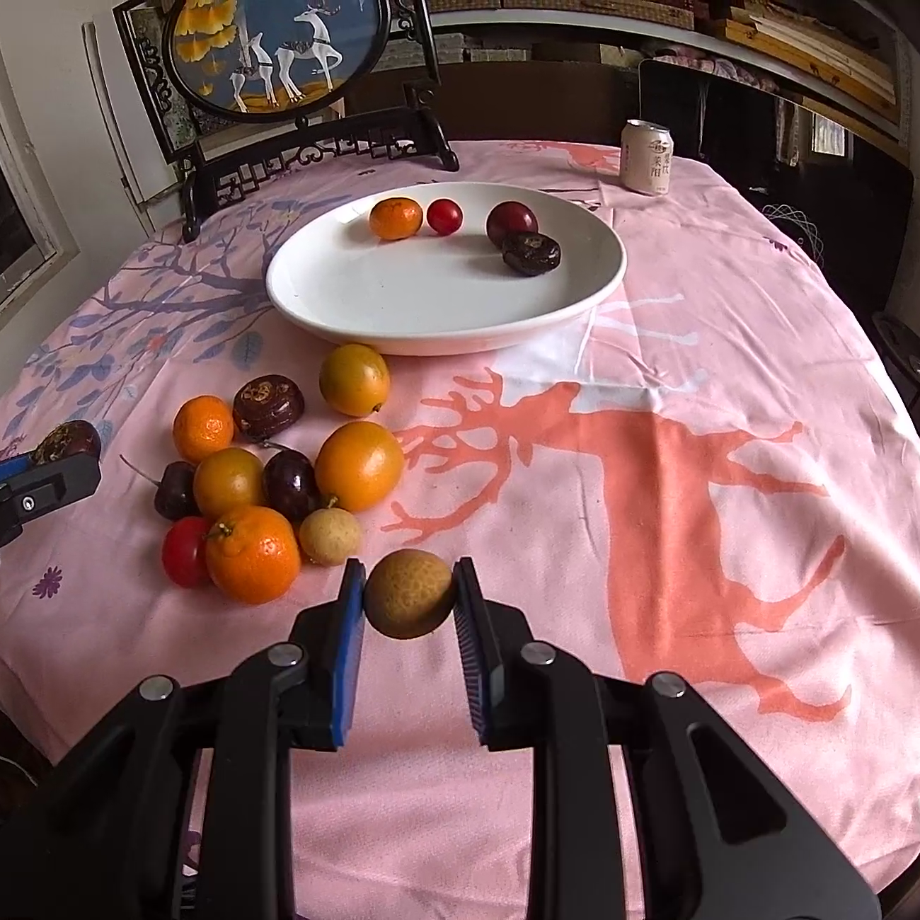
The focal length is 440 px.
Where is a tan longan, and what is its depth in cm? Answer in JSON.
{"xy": [410, 593], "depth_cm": 10.5}
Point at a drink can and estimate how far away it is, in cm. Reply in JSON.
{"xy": [647, 156], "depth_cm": 35.5}
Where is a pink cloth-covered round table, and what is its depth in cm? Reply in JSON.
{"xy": [737, 461], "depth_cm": 17.1}
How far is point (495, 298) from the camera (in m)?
0.272
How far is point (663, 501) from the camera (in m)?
0.172
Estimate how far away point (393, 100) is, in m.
0.948
